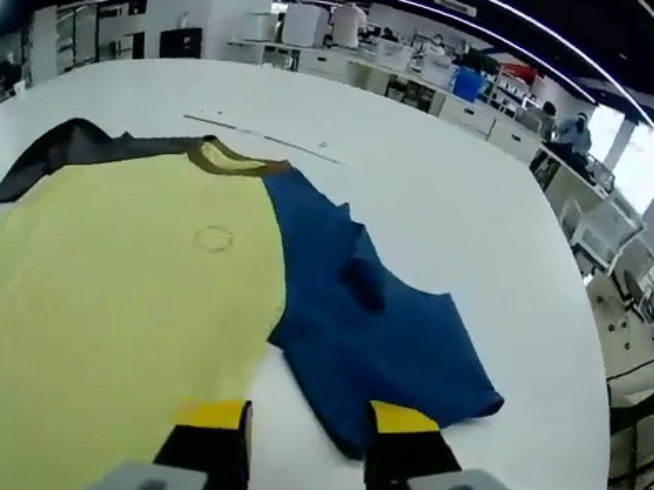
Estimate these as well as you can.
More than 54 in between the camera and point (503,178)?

nope

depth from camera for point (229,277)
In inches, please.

7.7

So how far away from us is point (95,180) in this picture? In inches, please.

9.7

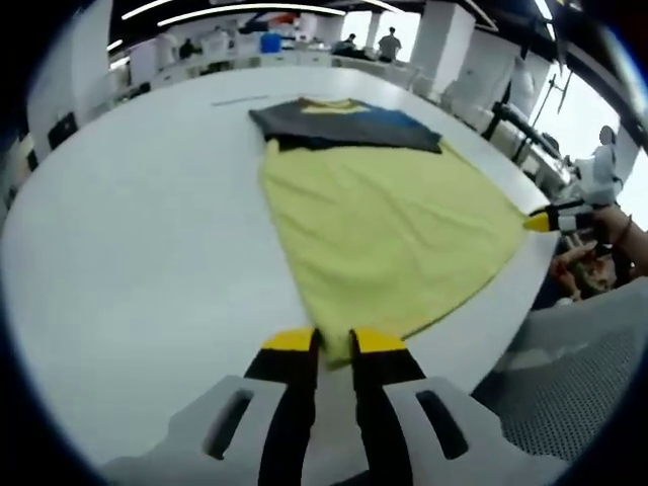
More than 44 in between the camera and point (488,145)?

nope

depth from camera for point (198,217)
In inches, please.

6.3

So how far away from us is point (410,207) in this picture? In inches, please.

8.1

